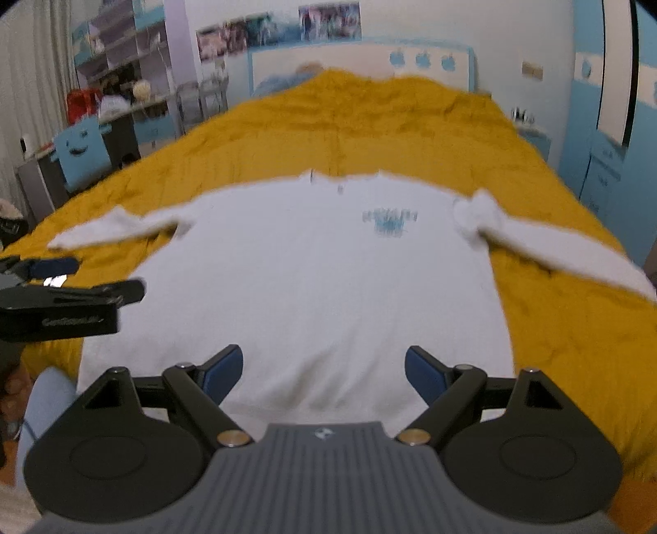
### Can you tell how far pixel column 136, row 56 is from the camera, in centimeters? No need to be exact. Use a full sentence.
The camera sees pixel column 136, row 56 at a depth of 170 cm.

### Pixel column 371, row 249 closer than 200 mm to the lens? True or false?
false

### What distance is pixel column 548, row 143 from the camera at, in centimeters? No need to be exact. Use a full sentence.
In this image, the depth of pixel column 548, row 143 is roughly 141 cm.

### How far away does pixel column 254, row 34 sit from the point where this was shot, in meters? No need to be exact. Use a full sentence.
Looking through the camera, pixel column 254, row 34 is about 1.68 m away.

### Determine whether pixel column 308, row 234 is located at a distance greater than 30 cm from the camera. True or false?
true

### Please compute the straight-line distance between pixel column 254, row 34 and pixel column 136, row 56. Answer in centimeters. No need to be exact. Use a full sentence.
Pixel column 136, row 56 lies at a distance from pixel column 254, row 34 of about 109 cm.

